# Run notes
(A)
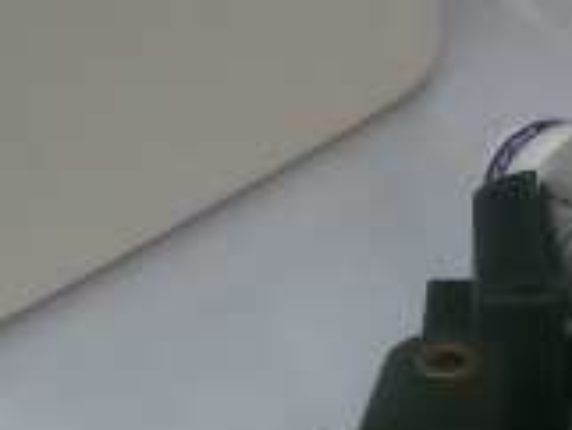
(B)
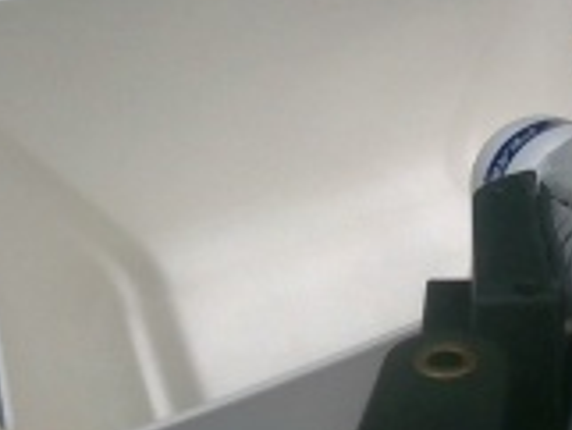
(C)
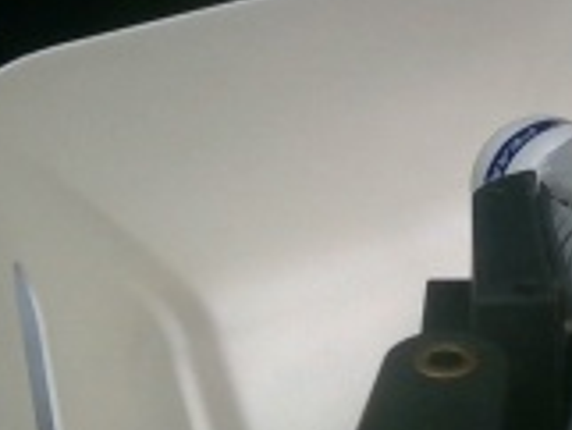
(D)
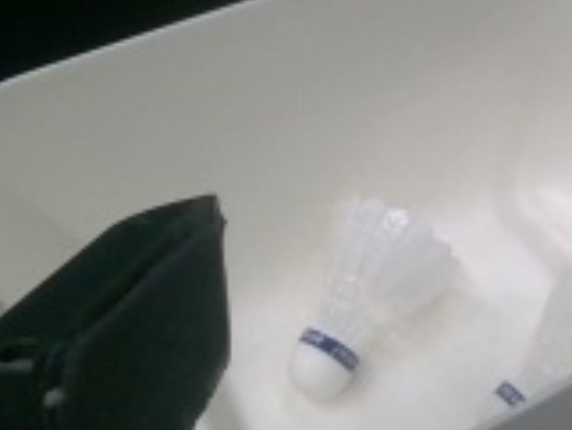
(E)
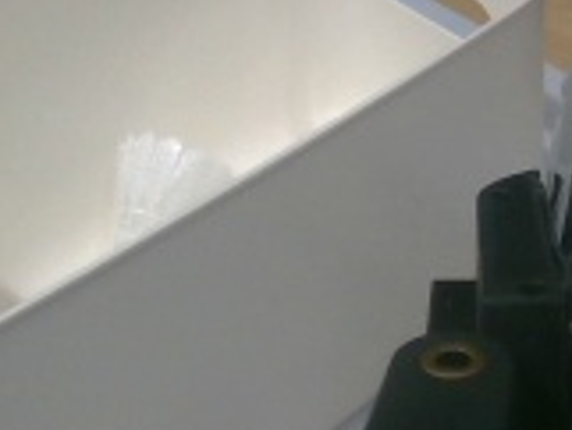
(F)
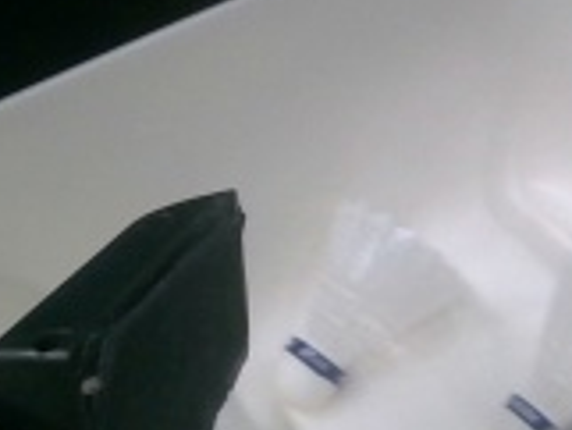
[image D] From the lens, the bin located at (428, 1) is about 30.6cm away.
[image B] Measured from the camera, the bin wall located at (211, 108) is 34.6cm away.
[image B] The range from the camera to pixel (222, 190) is 37.8cm.
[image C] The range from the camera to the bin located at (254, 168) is 33.9cm.
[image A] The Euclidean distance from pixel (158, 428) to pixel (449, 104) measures 16.6cm.
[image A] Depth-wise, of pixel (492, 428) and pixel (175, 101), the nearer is pixel (492, 428).
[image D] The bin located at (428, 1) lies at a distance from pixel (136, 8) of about 103.8cm.
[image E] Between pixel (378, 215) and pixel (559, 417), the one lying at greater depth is pixel (378, 215).
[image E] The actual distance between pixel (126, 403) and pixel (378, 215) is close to 8.7cm.
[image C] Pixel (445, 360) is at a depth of 7.3cm.
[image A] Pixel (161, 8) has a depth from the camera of 21.9cm.
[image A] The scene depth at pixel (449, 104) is 31.8cm.
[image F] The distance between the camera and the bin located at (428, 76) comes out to 31.7cm.
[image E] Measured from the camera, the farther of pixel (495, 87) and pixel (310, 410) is pixel (310, 410).
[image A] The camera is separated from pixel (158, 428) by 26.2cm.
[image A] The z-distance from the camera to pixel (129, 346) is 28.0cm.
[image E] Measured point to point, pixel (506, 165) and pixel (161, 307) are 12.8cm apart.
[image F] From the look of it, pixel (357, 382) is 32.3cm from the camera.
